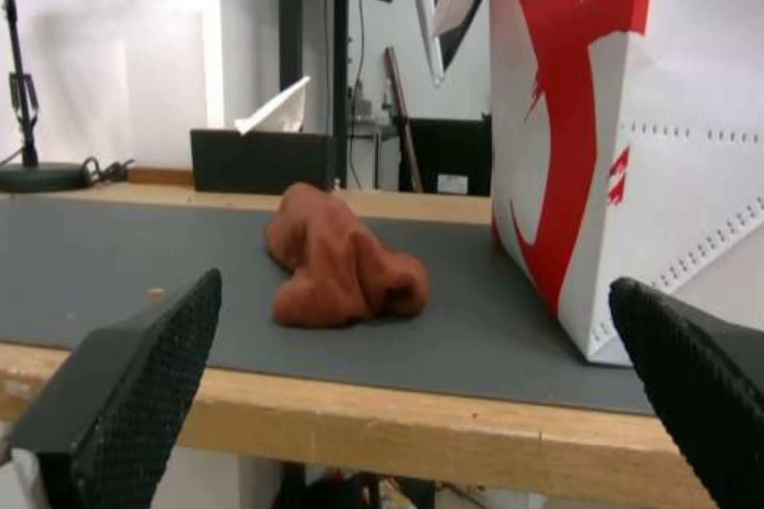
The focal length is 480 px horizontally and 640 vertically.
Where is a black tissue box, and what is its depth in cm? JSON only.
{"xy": [256, 162], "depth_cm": 79.7}
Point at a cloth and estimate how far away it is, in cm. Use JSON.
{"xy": [348, 278], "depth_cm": 31.5}
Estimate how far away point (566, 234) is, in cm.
30.3
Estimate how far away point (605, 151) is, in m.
0.26
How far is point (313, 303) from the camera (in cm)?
30.4
